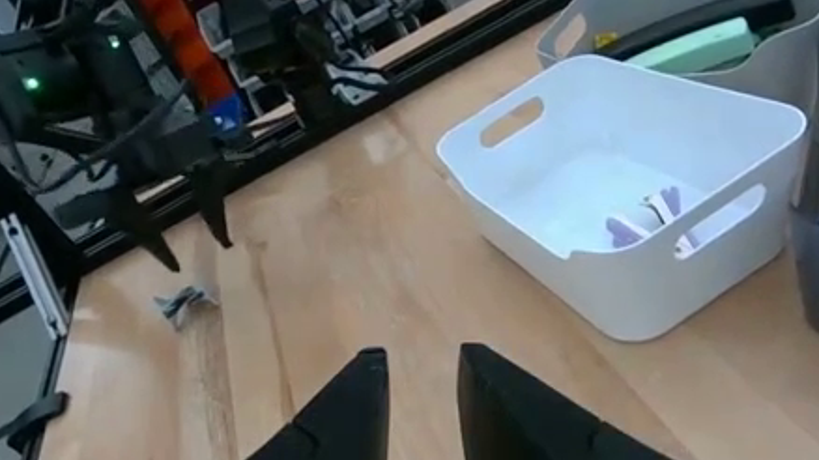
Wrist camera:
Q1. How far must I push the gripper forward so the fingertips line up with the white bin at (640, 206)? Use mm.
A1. ~311 mm

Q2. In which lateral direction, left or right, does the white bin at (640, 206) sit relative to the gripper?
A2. right

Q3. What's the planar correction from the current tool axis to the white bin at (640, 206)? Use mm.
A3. 182 mm right, then 53 mm down

